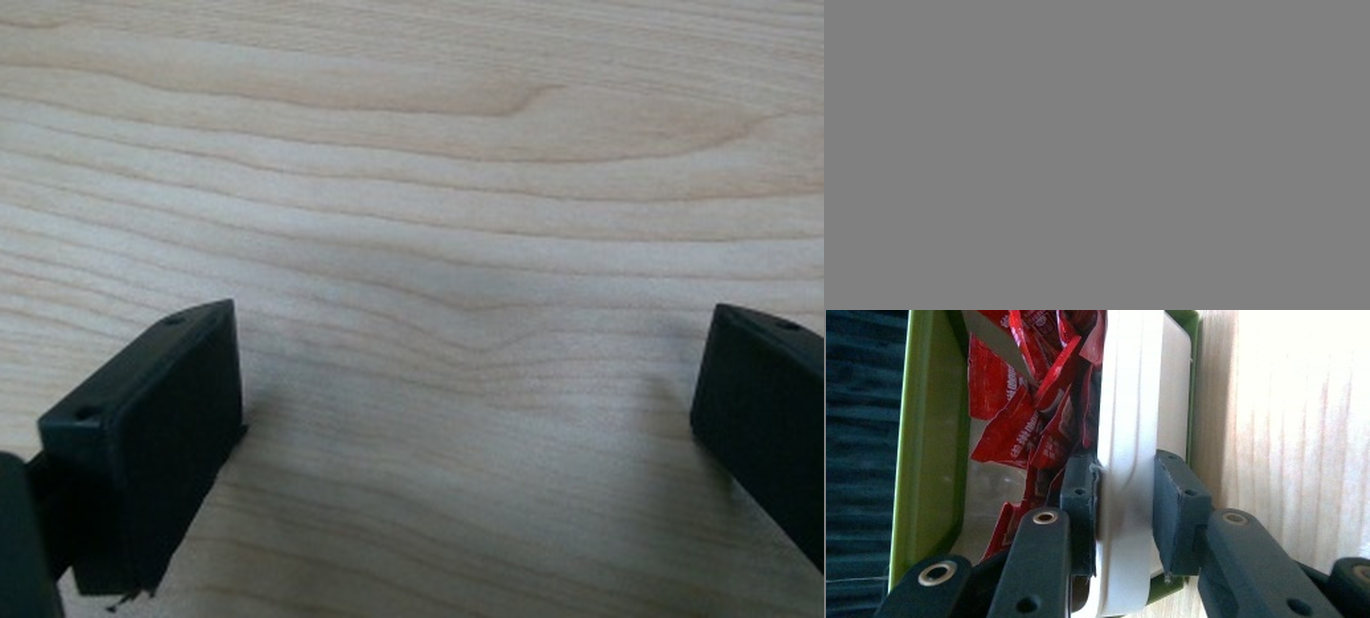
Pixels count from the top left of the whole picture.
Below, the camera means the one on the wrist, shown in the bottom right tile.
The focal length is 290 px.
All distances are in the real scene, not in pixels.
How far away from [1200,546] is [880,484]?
2142mm

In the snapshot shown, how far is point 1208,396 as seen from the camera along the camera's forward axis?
0.139 m

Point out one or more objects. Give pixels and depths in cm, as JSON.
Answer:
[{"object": "white drawer", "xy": [1126, 470], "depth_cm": 8.6}]

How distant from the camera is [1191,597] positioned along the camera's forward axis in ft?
0.453

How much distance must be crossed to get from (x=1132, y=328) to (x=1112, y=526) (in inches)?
2.35

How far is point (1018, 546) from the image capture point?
62 mm

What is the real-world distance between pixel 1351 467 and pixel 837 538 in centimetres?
231.1

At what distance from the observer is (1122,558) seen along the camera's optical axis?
8.6 centimetres

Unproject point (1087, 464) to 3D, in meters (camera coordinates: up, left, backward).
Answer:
(0.000, 0.003, -0.090)

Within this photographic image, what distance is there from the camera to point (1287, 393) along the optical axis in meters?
0.101

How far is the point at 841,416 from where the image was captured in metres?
1.656

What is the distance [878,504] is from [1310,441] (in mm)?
2177

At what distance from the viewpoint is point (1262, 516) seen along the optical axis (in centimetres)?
10.8

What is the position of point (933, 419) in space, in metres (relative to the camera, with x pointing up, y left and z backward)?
(0.020, 0.072, -0.125)

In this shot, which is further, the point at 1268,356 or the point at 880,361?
the point at 880,361

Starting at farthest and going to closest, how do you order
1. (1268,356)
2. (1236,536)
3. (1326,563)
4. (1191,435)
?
(1191,435)
(1268,356)
(1326,563)
(1236,536)

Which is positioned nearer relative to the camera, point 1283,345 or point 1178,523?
point 1178,523

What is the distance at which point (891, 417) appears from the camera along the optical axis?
5.655 feet
